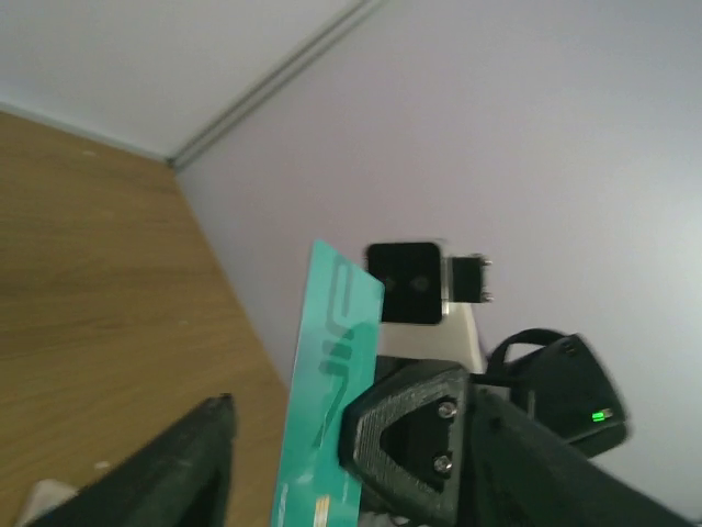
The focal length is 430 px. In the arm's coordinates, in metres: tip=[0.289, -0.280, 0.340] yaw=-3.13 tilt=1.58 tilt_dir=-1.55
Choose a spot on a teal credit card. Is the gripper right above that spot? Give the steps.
Teal credit card: pixel (318, 494)
Going straight down, the gripper lands at: (278, 463)
Error right in the picture ≈ 0.020 m
Error up in the picture ≈ 0.007 m (measured parallel to the ground, though from here the point appears below the landing spot)
Picture right, in the arm's axes = (cos(yaw), sin(yaw)) = (cos(-3.13), sin(-3.13)) = (-1.000, -0.012)
Picture up, in the arm's axes = (-sin(yaw), cos(yaw)) = (0.012, -1.000)
Move = error right × picture right + error up × picture up = 0.020 × (-1.000, -0.012) + 0.007 × (0.012, -1.000) = (-0.020, -0.007) m
Target = tip + move = (0.289, -0.280) + (-0.020, -0.007) = (0.269, -0.287) m
Distance to move = √((-0.020)² + (-0.007)²) = 0.021 m
Lined up (within 0.02 m)? 0.021 ≥ 0.02, so no
